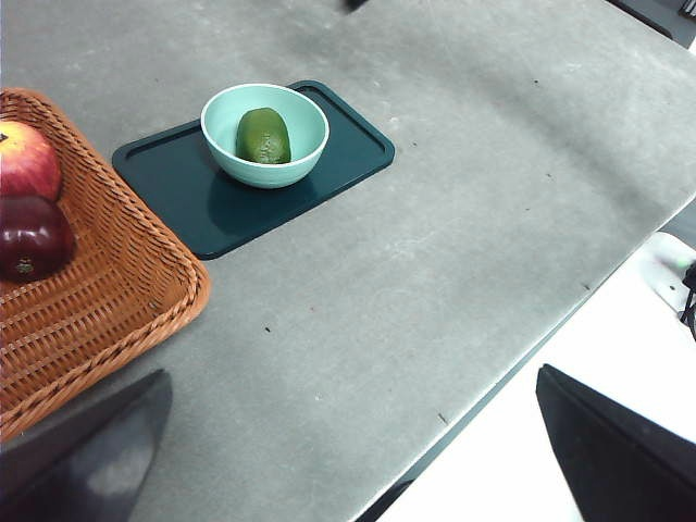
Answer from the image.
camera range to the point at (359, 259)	47 cm
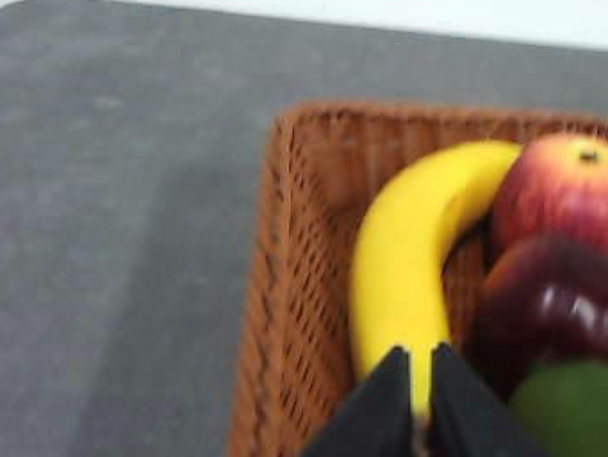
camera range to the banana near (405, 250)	32 cm
